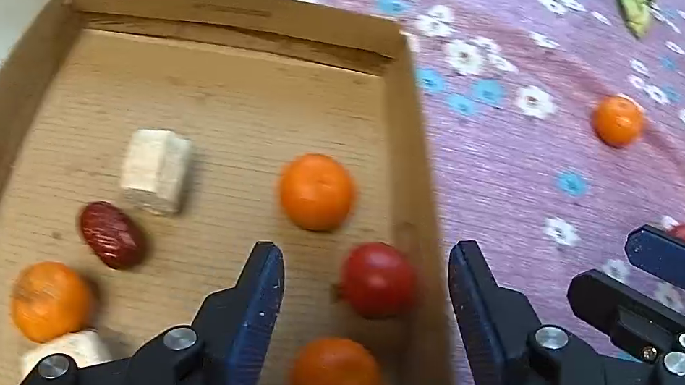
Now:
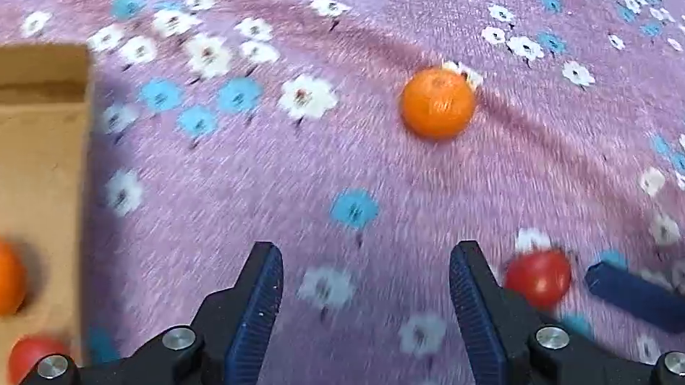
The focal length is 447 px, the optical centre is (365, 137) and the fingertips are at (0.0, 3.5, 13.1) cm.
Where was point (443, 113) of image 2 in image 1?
[625, 127]
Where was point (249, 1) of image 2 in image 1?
[484, 23]
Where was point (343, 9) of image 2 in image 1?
[555, 44]
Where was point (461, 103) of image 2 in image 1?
[636, 122]
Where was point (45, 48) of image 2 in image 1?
[364, 18]
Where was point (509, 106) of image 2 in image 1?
[658, 130]
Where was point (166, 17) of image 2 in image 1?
[428, 20]
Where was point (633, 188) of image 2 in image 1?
out of view
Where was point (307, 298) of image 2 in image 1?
[550, 236]
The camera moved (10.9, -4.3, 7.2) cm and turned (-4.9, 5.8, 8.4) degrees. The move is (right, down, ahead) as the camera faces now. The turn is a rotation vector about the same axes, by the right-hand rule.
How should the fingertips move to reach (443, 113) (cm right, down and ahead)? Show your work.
Same point in image 1: (625, 127)
Lens distortion: too large to triangulate
Estimated depth: about 21.0 cm
Right of the camera = (x - centre x) * depth / focal length = (443 - 365) * 21.0 / 447 = 3.7 cm
Down from the camera = (y - centre y) * depth / focal length = (113 - 137) * 21.0 / 447 = -1.1 cm
Offset = (right, down, depth) - fingertips = (3.7, -1.1, 21.0) - (0.0, 3.5, 13.1) = (3.7, -4.6, 7.9) cm
Would closing now pinch that exact spot? no
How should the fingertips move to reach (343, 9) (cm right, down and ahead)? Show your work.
Same point in image 1: (555, 44)
Lens distortion: too large to triangulate
Estimated depth: about 24.5 cm
Right of the camera: about -1.2 cm
Down from the camera: about -7.2 cm
Offset = (right, down, depth) - fingertips = (-1.2, -7.2, 24.5) - (0.0, 3.5, 13.1) = (-1.2, -10.7, 11.4) cm
Would closing now pinch that exact spot? no
